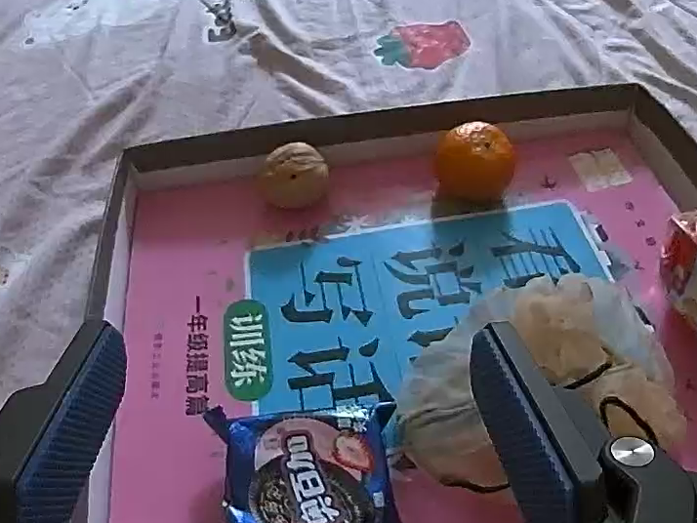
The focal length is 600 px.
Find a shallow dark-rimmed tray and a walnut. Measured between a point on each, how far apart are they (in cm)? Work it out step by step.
Shallow dark-rimmed tray: at (109, 275), depth ≈ 25.9 cm
Walnut: at (292, 176), depth ≈ 29.3 cm
Difference across the image ≈ 9.3 cm
Depth difference = 29.3 − 25.9 = 3.4 cm
Distance = √(difference across the image² + depth difference²) = √(9.3² + 3.4²) = 9.9 cm
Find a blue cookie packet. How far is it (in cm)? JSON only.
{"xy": [309, 495], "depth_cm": 17.3}
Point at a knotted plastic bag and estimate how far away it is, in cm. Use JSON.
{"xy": [568, 363], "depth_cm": 17.8}
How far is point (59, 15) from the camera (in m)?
0.47
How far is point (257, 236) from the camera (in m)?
0.29
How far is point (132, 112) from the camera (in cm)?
37.2
